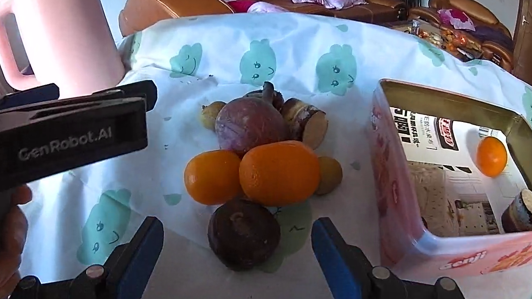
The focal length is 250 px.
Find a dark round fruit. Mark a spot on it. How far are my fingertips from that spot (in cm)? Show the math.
Where the fingertips would meet: pixel (238, 224), depth ≈ 12.9 cm
Dark round fruit: pixel (244, 234), depth ≈ 12.4 cm
Ahead = object depth - fingertip depth = 12.4 - 12.9 = -0.5 cm
Right of the fingertips ≈ 0.3 cm
Down from the fingertips ≈ 0.4 cm
Straight-line distance = sqrt(ahead^2 + right^2 + down^2) = sqrt((-0.5)^2 + 0.3^2 + 0.4^2) = 0.7 cm
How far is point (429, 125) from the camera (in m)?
0.19
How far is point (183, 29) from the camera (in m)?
0.31
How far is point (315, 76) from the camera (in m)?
0.25
